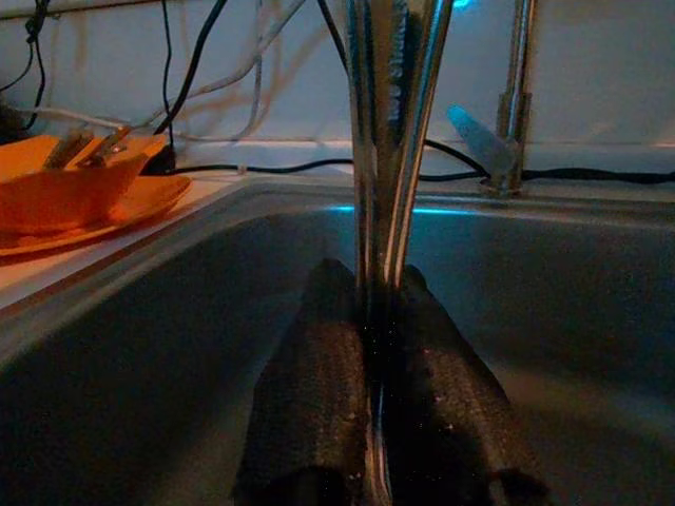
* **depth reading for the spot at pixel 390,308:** 3.0 inches
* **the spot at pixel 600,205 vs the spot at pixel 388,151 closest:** the spot at pixel 388,151
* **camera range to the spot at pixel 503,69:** 14.6 inches
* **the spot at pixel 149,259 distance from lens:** 11.7 inches
